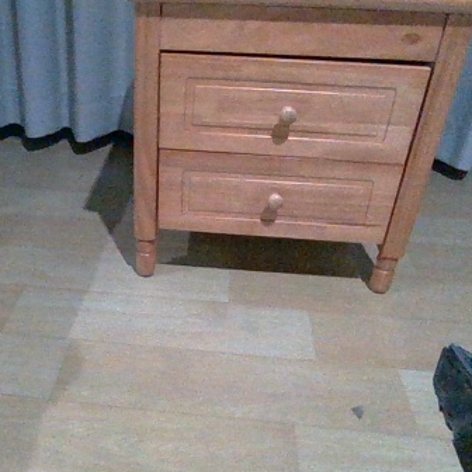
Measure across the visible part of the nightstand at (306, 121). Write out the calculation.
Actual span ≈ 43.5 cm
Edge pixels: (135, 109), (442, 131)
Span in the image = √((442 − 135)² + (131 − 109)²) = 308 px
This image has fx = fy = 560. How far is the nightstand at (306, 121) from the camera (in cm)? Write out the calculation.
Distance from the camera = focal length × actual span / span in the image = 560 × 43.5 / 308 = 79.1 cm
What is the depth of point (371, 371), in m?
0.822
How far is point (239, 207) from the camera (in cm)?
87.5
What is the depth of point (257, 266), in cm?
105.7
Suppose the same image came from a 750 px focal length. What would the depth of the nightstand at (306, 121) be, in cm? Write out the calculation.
Distance from the camera = focal length × actual span / span in the image = 750 × 43.5 / 308 = 105.9 cm
